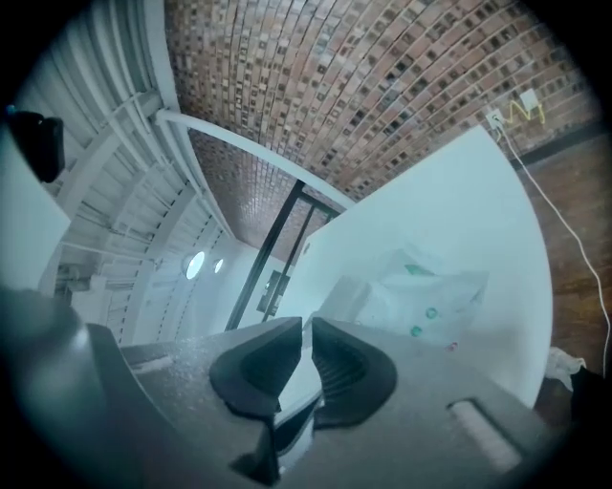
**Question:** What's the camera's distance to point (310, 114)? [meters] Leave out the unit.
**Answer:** 0.724

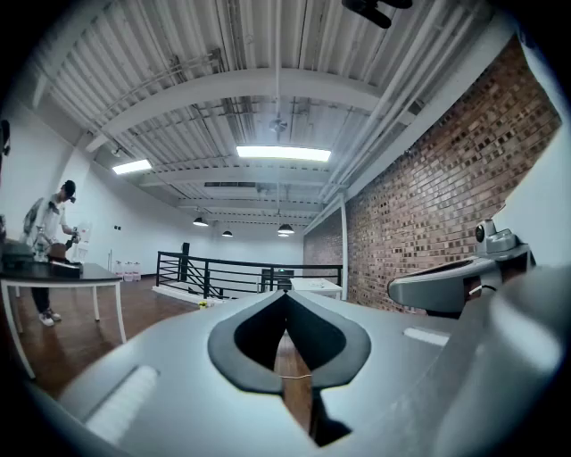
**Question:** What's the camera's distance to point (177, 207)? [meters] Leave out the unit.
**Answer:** 4.219

